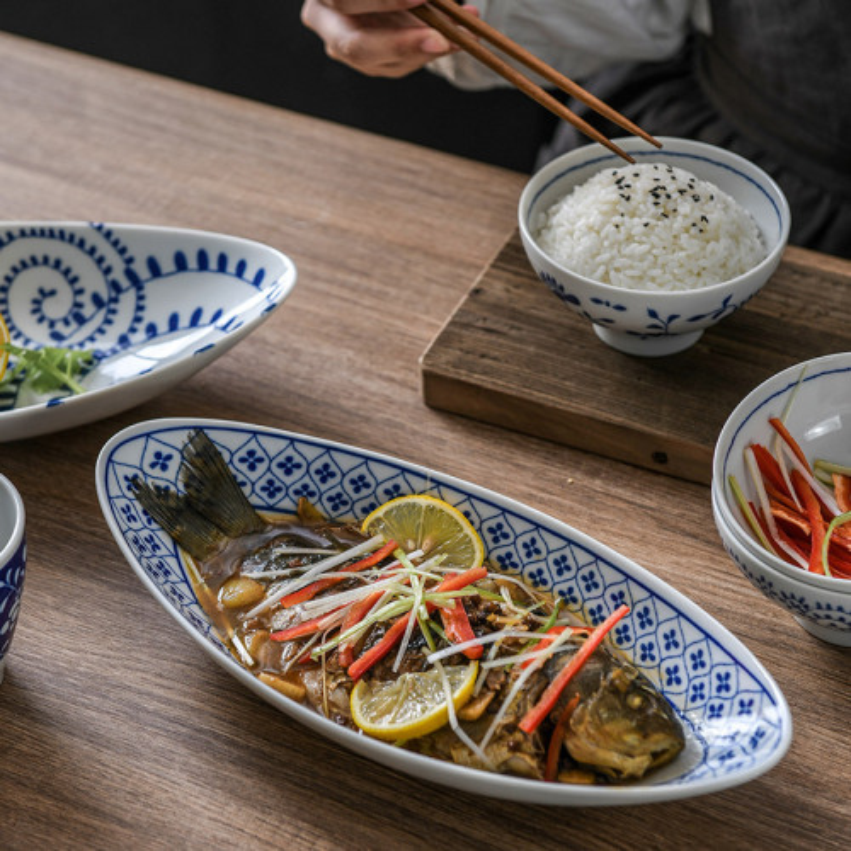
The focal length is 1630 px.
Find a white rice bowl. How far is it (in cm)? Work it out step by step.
Position in the image: (651, 230)
Opposite edges: (536, 223), (763, 239)
Size in pixels = √((763 - 536)² + (239 - 223)²) = 228 px
Actual size ≈ 10.9 cm
Distance from the camera = focal length × actual size / size in pixels = 1630 × 10.9 / 228 = 77.9 cm
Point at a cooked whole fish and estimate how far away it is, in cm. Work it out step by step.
Position in the image: (337, 645)
Opposite edges: (138, 497), (669, 758)
Size in pixels = √((669 - 138)² + (758 - 497)²) = 592 px
Actual size ≈ 23.9 cm
Distance from the camera = focal length × actual size / size in pixels = 1630 × 23.9 / 592 = 65.8 cm
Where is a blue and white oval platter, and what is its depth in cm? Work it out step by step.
Position in the image: (514, 542)
Opposite edges: (106, 450), (790, 736)
Size in pixels = √((790 - 106)² + (736 - 450)²) = 741 px
Actual size ≈ 30.7 cm
Distance from the camera = focal length × actual size / size in pixels = 1630 × 30.7 / 741 = 67.5 cm
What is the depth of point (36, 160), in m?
0.997
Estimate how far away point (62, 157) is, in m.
1.002
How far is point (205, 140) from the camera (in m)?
1.024
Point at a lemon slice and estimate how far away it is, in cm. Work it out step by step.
Position in the image: (411, 702)
Opposite edges: (353, 719), (475, 681)
Size in pixels = √((475 - 353)² + (719 - 681)²) = 128 px
Actual size ≈ 4.9 cm
Distance from the camera = focal length × actual size / size in pixels = 1630 × 4.9 / 128 = 62.4 cm
